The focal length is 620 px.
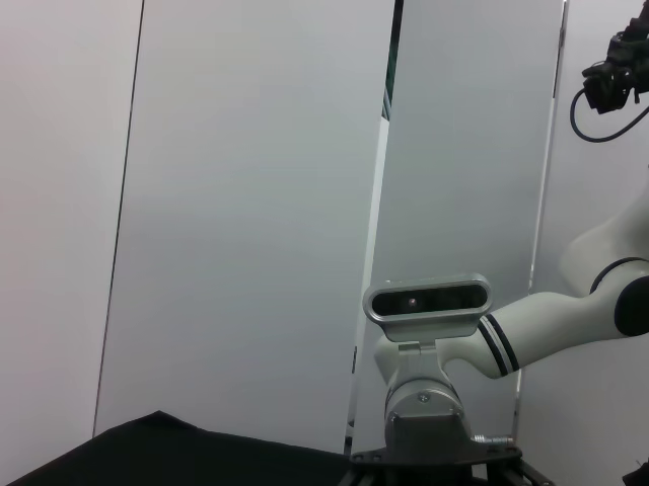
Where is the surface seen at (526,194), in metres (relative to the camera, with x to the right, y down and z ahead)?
(0.516, -0.126, 1.534)

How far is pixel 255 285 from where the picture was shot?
989 mm

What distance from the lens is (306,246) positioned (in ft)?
3.24

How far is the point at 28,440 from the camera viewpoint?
32.57 inches

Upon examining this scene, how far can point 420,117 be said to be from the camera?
157.9cm

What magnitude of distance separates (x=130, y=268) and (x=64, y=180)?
0.640ft

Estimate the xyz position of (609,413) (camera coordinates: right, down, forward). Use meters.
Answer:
(0.654, 0.377, 1.397)

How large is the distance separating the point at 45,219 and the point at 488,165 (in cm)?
108.2

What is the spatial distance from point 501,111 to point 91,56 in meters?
1.03

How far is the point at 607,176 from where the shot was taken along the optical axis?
4.861 feet

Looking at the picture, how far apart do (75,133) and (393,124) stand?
0.92m

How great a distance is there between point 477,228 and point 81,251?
975 millimetres

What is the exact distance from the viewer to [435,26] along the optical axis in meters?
1.60

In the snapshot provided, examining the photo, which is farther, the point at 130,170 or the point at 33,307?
the point at 130,170

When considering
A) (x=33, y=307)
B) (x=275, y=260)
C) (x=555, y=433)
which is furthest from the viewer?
(x=555, y=433)

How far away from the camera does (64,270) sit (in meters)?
0.87

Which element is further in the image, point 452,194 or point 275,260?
point 452,194

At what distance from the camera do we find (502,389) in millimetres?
1515

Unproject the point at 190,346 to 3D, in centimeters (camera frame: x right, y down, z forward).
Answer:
(-20.4, 16.2, 98.9)

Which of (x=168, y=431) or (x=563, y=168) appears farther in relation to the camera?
(x=563, y=168)

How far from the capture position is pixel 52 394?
0.87m

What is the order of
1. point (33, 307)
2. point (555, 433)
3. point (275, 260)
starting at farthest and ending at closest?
point (555, 433), point (275, 260), point (33, 307)

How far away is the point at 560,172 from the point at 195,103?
94.5cm
